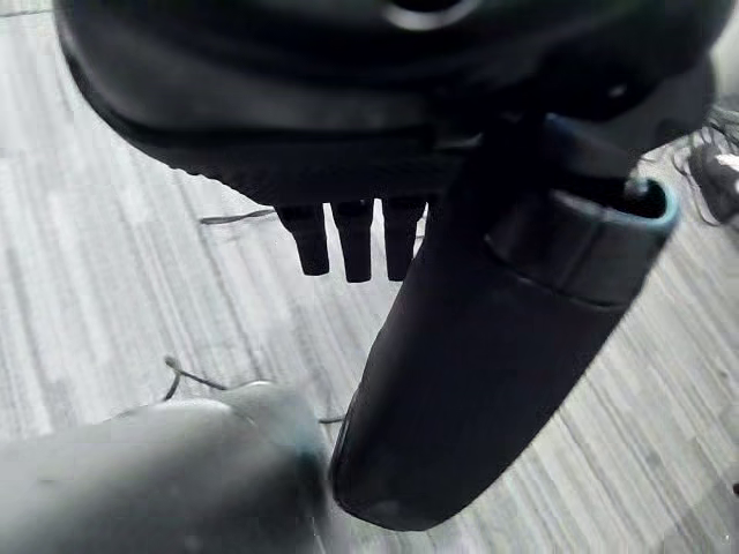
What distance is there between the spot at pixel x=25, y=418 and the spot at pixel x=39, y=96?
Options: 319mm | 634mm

634mm

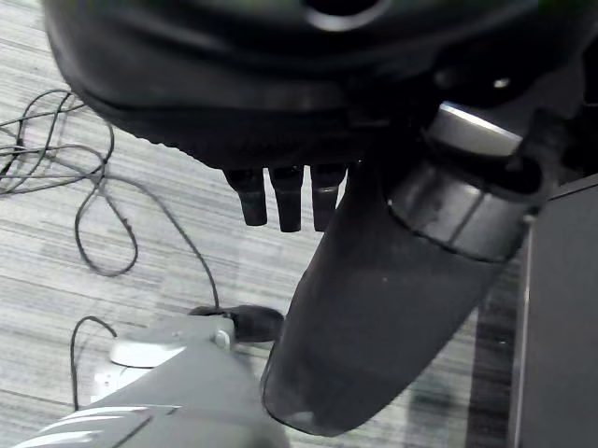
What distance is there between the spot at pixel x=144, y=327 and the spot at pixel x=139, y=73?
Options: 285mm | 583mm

583mm

